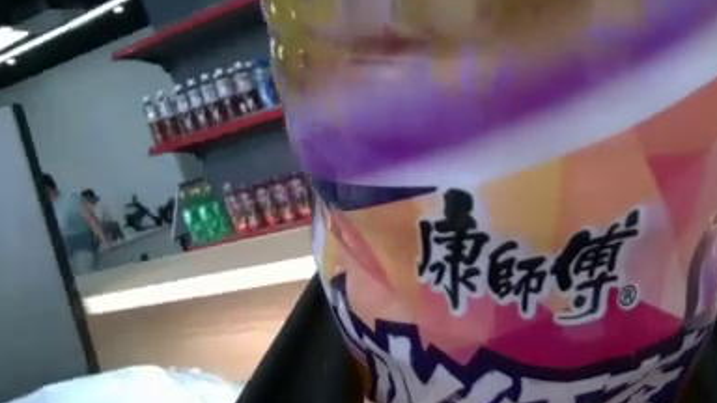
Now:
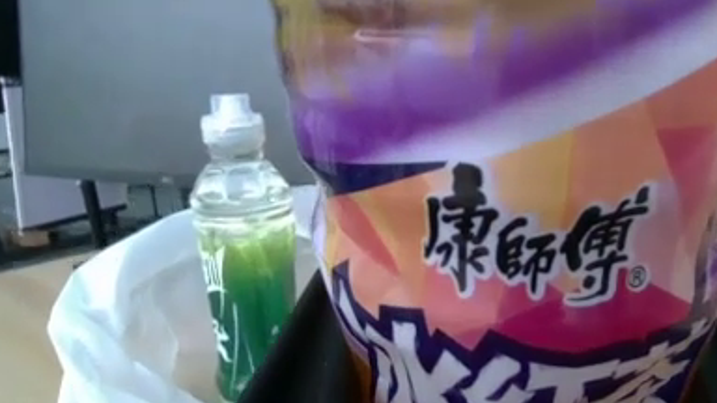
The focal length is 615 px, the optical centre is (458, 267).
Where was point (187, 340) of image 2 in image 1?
out of view
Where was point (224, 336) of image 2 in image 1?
out of view
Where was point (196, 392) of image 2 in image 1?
out of view
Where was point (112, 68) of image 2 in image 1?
out of view
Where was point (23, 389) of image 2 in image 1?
out of view
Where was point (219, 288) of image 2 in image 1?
out of view
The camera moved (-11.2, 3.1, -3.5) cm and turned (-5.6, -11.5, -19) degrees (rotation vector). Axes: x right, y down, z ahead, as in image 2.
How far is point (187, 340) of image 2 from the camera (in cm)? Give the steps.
Match in image 1: out of view, so can't triangulate
Estimated depth ≈ 47.4 cm
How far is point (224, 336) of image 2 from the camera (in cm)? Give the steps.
Match in image 1: out of view, so can't triangulate
Estimated depth ≈ 39.9 cm
